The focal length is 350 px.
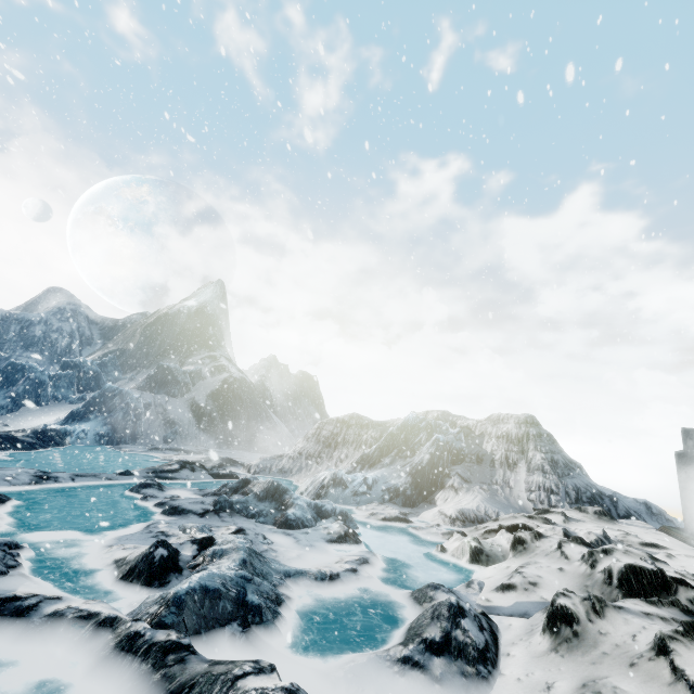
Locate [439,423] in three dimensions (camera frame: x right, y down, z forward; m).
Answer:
(6.17, 5.08, 23.08)

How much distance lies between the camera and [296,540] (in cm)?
938

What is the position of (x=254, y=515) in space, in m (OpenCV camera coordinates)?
(-2.91, 5.28, 10.88)

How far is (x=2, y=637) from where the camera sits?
14.1 ft

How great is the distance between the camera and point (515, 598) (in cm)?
664

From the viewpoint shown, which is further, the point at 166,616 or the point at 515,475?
the point at 515,475

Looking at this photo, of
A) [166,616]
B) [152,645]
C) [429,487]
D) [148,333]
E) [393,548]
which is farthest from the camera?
[148,333]

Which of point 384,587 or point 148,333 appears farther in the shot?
point 148,333

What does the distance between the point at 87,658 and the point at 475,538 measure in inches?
353

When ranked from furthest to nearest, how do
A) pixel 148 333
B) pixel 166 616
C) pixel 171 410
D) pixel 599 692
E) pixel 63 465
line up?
pixel 148 333 > pixel 171 410 > pixel 63 465 > pixel 166 616 > pixel 599 692

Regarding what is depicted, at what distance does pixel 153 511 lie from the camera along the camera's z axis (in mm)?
11023

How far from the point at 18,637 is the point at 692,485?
1770cm

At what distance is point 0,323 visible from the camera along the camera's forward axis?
74.8m

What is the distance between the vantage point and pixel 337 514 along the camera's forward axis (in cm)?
1163

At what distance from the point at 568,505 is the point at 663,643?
1409cm

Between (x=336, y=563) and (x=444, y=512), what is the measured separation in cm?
818

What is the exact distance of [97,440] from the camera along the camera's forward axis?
1260 inches

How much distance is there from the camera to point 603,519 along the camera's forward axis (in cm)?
1320

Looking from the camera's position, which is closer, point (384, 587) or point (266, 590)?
point (266, 590)

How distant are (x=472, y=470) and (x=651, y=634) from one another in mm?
15285

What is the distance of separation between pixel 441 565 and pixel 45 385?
5023cm

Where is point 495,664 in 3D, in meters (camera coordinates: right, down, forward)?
(2.00, 4.28, 4.68)

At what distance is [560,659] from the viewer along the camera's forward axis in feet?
14.6
